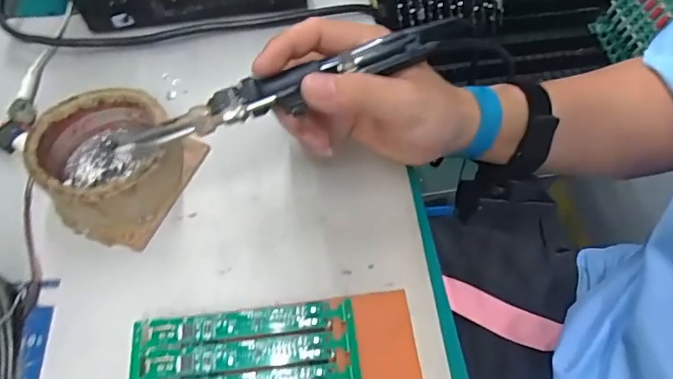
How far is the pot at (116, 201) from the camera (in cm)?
32.7
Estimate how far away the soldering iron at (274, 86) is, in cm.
28.3
